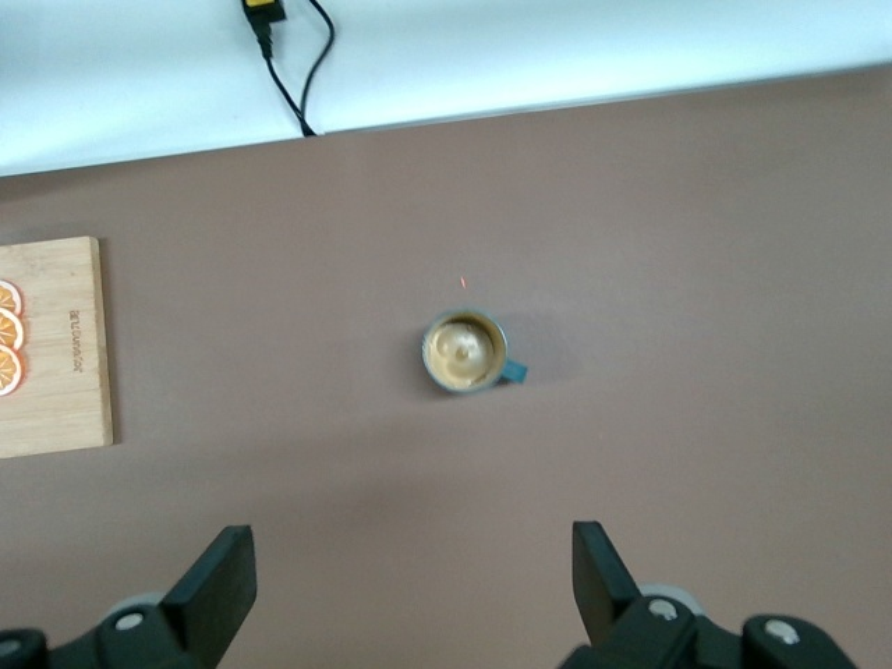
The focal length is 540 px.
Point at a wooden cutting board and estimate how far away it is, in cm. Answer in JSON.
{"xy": [57, 410], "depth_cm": 59.1}
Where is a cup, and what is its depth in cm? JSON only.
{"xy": [466, 358], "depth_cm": 60.5}
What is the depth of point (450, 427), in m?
0.607
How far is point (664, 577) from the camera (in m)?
0.592
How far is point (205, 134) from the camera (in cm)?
63.1
